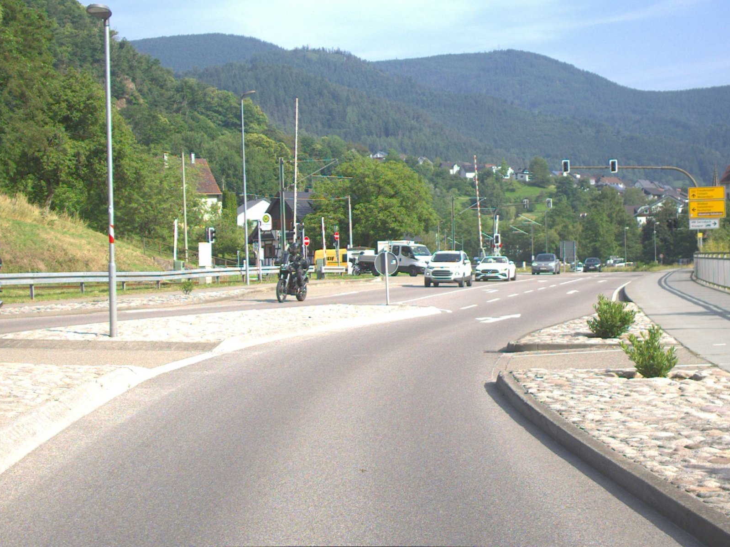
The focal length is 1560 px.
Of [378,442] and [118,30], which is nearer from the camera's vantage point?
[378,442]

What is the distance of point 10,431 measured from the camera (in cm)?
1207

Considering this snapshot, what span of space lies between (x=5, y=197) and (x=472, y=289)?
81.6 ft

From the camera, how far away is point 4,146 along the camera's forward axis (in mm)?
73217

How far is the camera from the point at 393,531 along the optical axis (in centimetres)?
848

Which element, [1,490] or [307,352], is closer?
[1,490]

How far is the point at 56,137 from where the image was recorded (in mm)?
77077

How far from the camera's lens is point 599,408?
14.7 metres

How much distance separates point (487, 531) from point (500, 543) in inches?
11.6

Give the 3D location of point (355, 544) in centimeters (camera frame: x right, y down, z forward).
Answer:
(-5, 139, 804)

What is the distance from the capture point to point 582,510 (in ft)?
30.2

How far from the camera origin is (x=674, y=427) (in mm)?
12595

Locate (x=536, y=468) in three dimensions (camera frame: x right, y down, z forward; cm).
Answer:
(124, 140, 1135)

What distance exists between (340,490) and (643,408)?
531 cm

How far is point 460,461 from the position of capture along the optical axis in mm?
11601

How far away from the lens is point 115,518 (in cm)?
885

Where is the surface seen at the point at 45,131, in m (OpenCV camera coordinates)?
(-16.12, -7.10, 78.70)

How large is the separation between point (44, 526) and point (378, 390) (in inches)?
425

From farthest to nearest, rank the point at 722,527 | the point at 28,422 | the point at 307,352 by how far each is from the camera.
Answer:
the point at 307,352 → the point at 28,422 → the point at 722,527

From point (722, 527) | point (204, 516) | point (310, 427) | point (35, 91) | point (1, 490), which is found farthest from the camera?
point (35, 91)

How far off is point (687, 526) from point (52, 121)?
70440 millimetres

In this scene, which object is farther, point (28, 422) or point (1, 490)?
point (28, 422)

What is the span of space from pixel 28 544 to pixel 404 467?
3.85 metres
